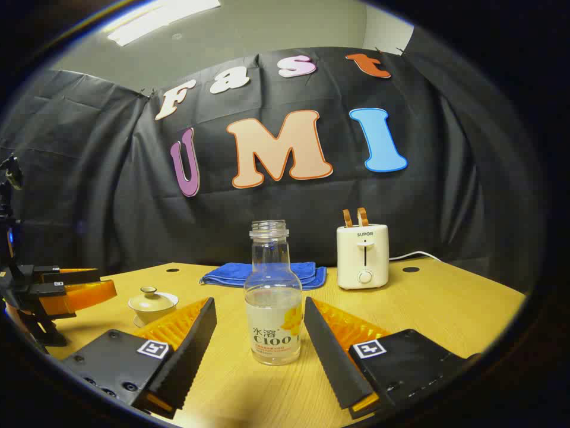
Query: Of the spot at pixel (236, 241) and the spot at pixel (383, 151), which one is farther from the camera? Format: JSON
Result: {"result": "spot at pixel (236, 241)"}
Query: How far away from the viewer does the spot at pixel (198, 263) sit, in centimeters? Format: JSON
Result: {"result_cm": 75.5}
Query: distance from the spot at pixel (199, 254) to the spot at pixel (256, 125), in centimeters? Format: JSON
Result: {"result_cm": 66.8}
Query: From this vantage point, how far off is the spot at pixel (199, 254), in centimeters? Format: JSON
Result: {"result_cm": 75.1}
